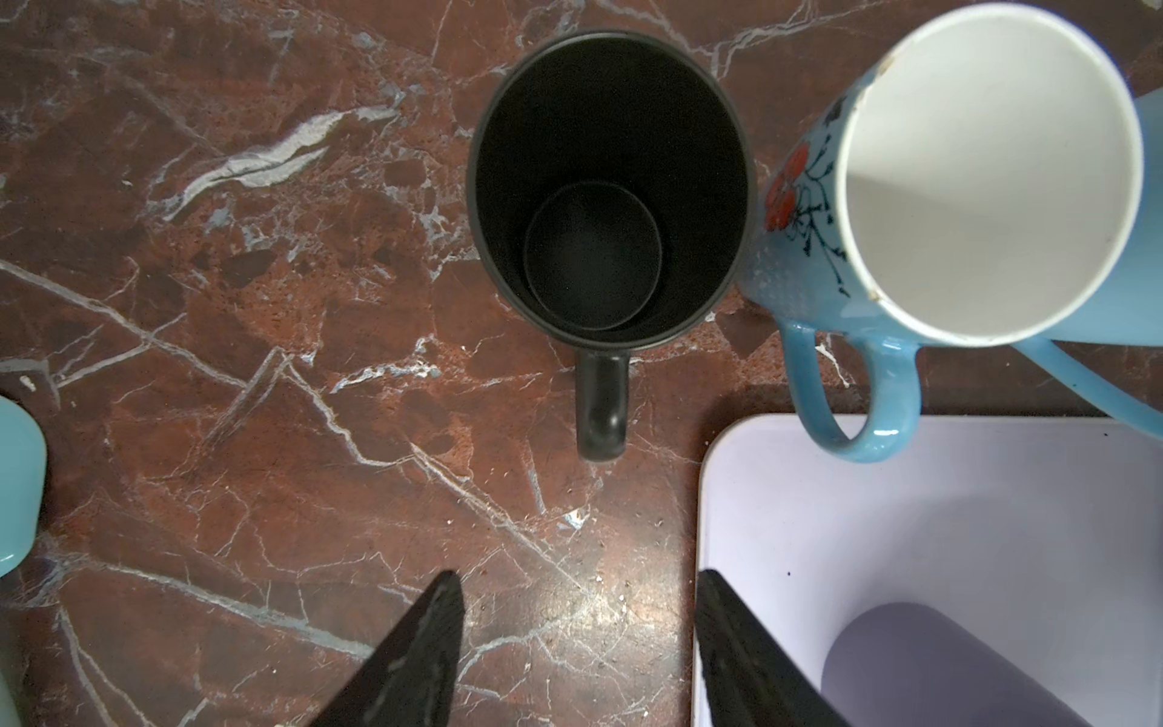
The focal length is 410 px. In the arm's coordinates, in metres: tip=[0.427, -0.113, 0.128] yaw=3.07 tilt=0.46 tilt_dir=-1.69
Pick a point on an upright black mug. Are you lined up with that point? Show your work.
Upright black mug: at (607, 188)
Spot straight below the gripper: (569, 464)
Error right in the picture ≈ 0.019 m
Error up in the picture ≈ 0.130 m
Picture right, in the arm's axes = (cos(yaw), sin(yaw)) = (cos(3.07), sin(3.07)) = (-0.997, 0.072)
Picture up, in the arm's axes = (-sin(yaw), cos(yaw)) = (-0.072, -0.997)
Move = error right × picture right + error up × picture up = 0.019 × (-0.997, 0.072) + 0.130 × (-0.072, -0.997) = (-0.028, -0.128) m
Target = tip + move = (0.427, -0.113) + (-0.028, -0.128) = (0.399, -0.241) m
Length of the move = √((-0.028)² + (-0.128)²) = 0.131 m
Lined up (within 0.02 m)? 0.131 ≥ 0.02, so no
